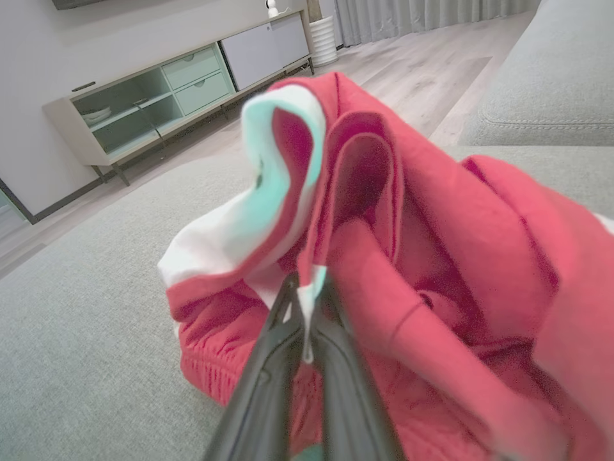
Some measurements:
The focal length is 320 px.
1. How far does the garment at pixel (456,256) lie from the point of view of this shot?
About 0.090 m.
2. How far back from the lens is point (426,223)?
About 0.099 m.
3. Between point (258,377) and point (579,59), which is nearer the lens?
Point (258,377).
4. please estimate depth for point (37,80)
About 1.620 m.
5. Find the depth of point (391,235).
About 0.093 m.
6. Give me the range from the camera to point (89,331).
About 0.211 m.
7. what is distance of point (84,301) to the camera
About 0.246 m.
